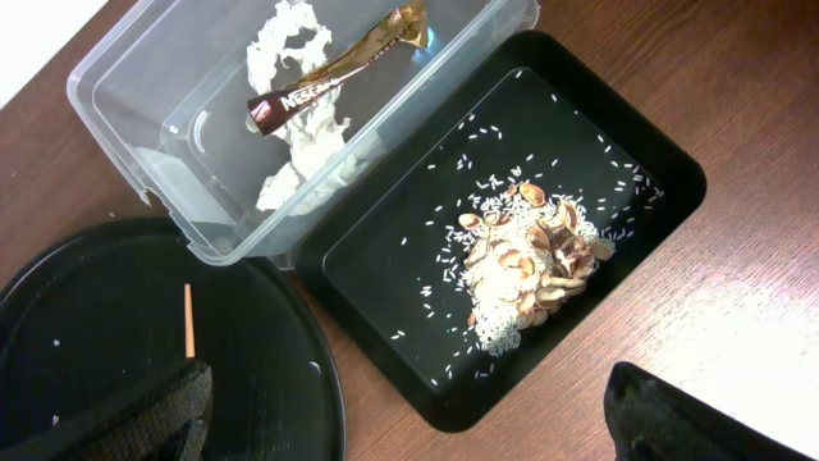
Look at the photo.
Question: Looking at the gripper, is the brown-gold wrapper at (x=341, y=71) off to its left or its right?
Answer: Left, no doubt.

Question: how far in front of the tool tip is the brown-gold wrapper at (x=341, y=71), along the approach
Answer: Around 29.7 cm to go.

